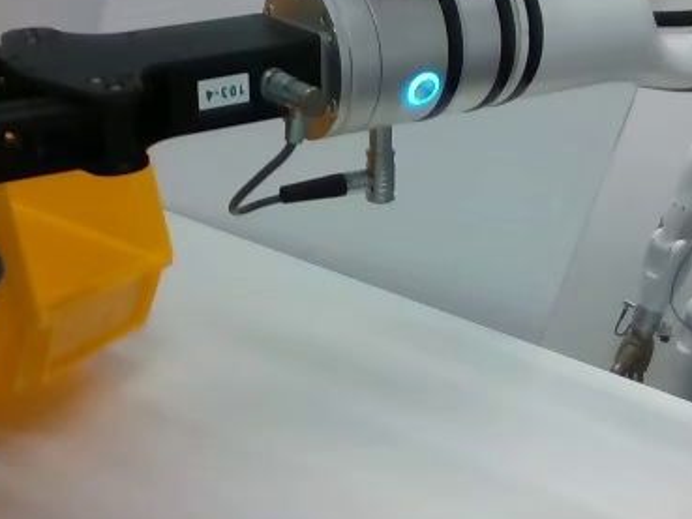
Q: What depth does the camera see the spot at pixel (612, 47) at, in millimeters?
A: 413 mm
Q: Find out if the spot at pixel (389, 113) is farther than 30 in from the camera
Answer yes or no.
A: no
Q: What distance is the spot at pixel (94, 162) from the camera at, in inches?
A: 13.7 in
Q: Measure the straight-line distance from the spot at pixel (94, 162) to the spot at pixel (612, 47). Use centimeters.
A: 19.0 cm
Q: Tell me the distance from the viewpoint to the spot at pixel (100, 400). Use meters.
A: 0.527 m
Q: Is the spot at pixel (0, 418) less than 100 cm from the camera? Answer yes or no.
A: yes
